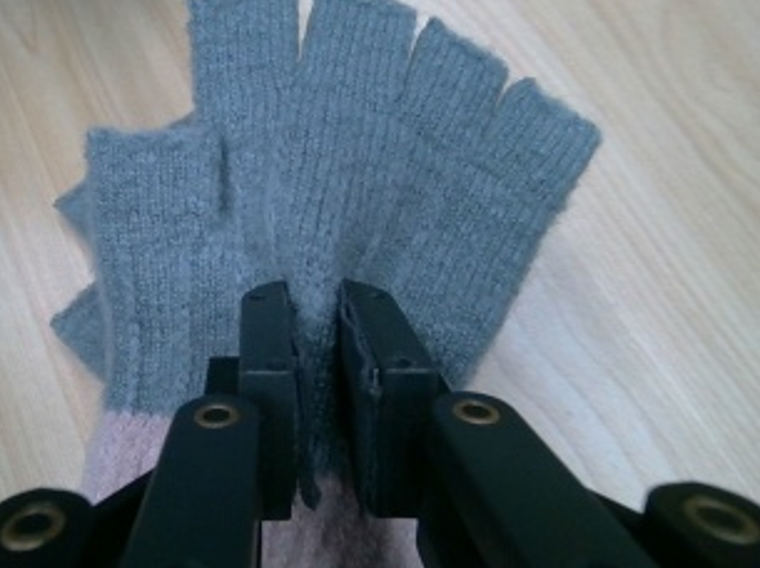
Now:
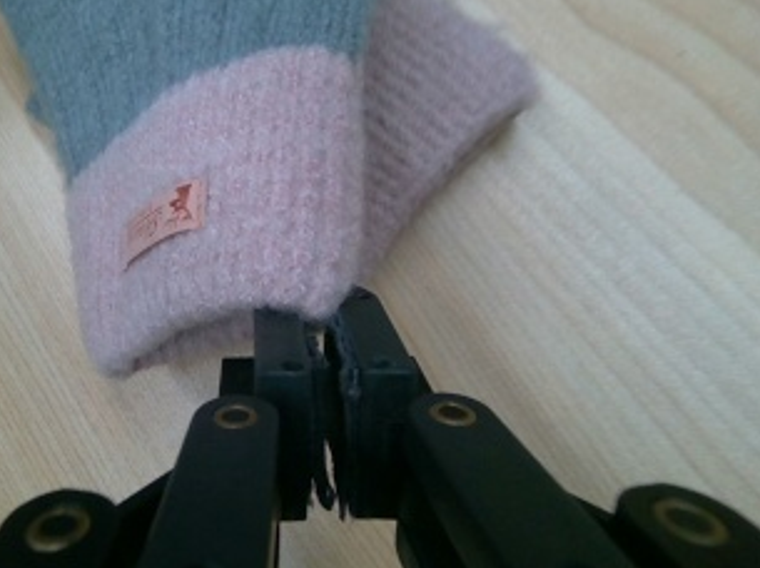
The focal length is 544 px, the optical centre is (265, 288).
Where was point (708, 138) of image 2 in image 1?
hidden
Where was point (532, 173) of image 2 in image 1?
hidden
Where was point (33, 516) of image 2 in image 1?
on the gripper
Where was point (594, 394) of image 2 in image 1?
out of view
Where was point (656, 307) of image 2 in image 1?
out of view
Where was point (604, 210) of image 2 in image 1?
hidden
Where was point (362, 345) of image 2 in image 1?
on the gripper
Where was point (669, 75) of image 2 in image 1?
[552, 428]
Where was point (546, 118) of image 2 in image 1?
hidden
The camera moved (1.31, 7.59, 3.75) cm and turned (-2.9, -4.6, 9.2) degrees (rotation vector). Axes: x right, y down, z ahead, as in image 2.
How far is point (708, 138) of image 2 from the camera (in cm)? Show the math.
Match in image 1: hidden, so can't triangulate
Depth by eye ≈ 13.5 cm
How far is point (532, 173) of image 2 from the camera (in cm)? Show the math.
Match in image 1: hidden, so can't triangulate
Depth by eye ≈ 14.2 cm
